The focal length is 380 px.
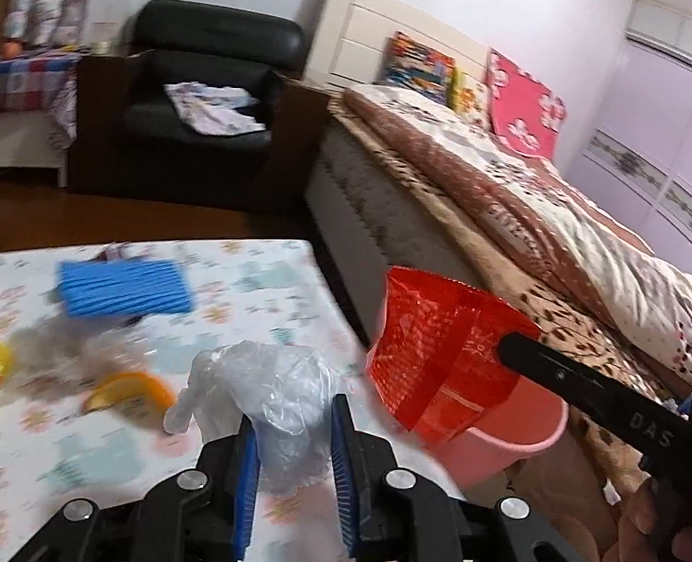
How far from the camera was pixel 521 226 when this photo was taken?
651 mm

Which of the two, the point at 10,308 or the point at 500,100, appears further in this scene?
the point at 500,100

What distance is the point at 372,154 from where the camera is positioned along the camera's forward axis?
3.317 feet

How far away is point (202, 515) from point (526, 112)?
2.634 metres

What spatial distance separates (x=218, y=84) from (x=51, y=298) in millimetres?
1496

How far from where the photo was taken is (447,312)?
0.200 meters

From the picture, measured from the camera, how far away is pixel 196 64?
1357mm

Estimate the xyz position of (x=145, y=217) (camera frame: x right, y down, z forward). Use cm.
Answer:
(-69.0, -23.4, 117.9)

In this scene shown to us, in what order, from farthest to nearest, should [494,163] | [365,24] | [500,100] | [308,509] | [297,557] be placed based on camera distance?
[500,100]
[365,24]
[494,163]
[308,509]
[297,557]

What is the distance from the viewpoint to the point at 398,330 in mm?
214

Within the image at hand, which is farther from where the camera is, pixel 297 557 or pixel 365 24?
pixel 365 24

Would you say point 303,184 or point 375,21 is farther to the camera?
point 375,21

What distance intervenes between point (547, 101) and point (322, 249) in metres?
2.047

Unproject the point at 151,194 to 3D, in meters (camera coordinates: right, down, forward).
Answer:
(-0.702, -0.334, 1.240)

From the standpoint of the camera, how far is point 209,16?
1338 millimetres

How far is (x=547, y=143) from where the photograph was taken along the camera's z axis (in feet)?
7.336

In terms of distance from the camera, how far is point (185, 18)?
1.293 m

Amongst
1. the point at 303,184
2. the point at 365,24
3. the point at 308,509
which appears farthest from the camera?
the point at 365,24

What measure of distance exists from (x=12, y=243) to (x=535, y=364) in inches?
52.42

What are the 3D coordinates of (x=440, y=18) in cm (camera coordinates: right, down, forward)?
(57.6, -146.8, 170.3)

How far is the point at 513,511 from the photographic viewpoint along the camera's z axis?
6.4 cm

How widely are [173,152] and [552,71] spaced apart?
2.492 metres

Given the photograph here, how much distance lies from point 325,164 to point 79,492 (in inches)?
50.90
